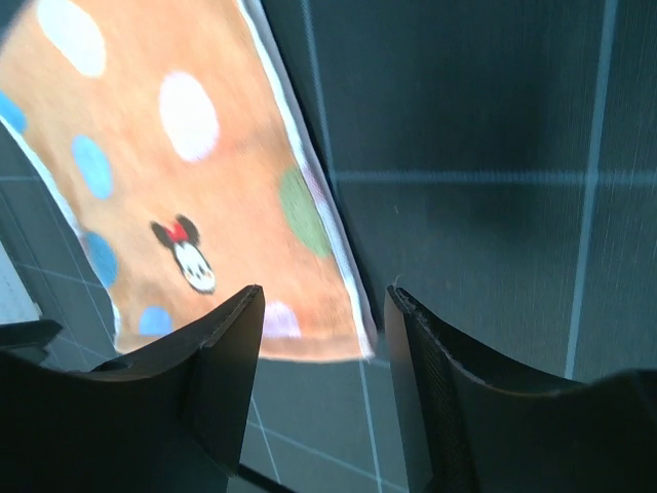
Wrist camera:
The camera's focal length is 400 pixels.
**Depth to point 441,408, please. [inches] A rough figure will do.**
Roughly 3 inches.

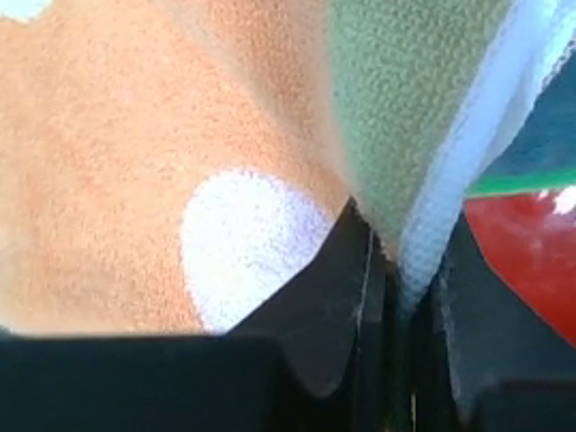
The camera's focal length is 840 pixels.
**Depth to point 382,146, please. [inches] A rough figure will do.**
Roughly 5 inches.

